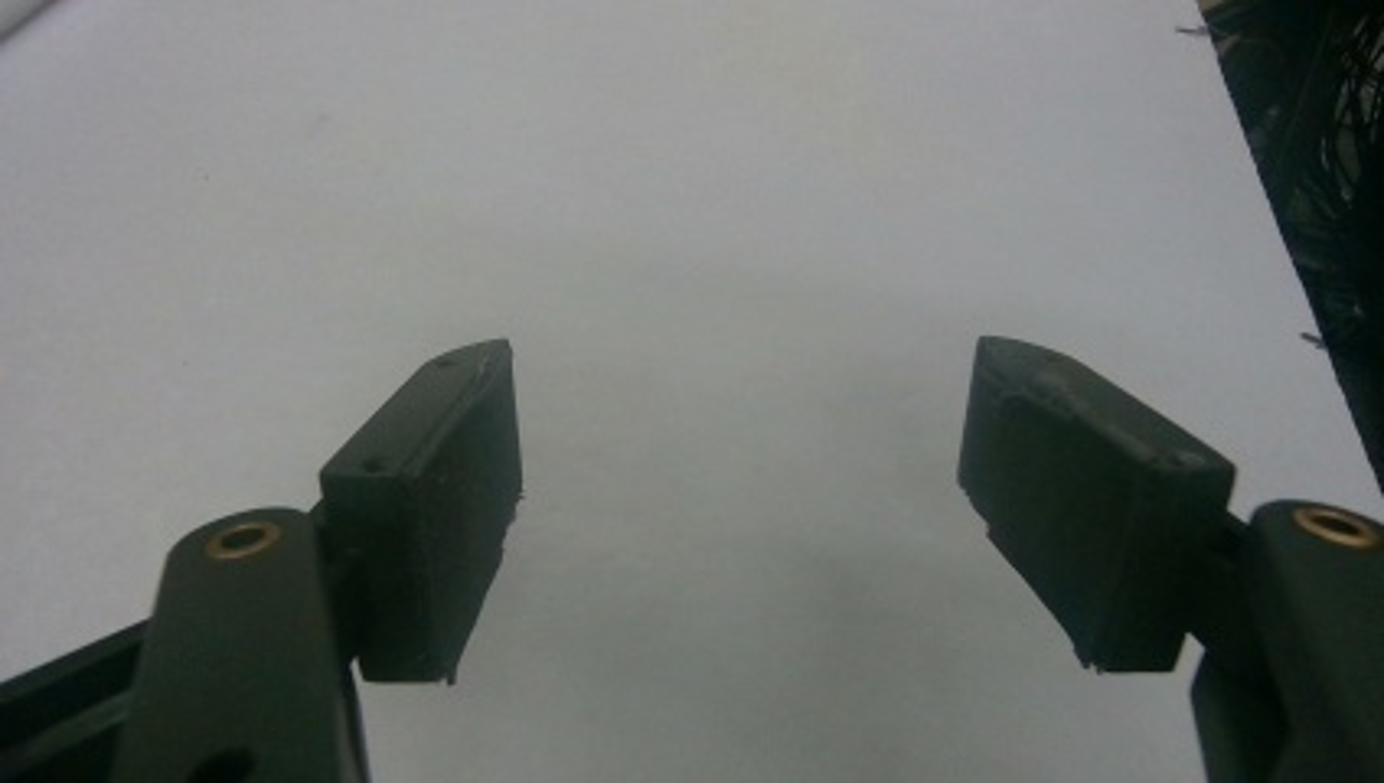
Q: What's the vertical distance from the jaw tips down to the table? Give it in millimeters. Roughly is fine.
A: 22 mm
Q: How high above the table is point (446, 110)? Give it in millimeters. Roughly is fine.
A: 0 mm
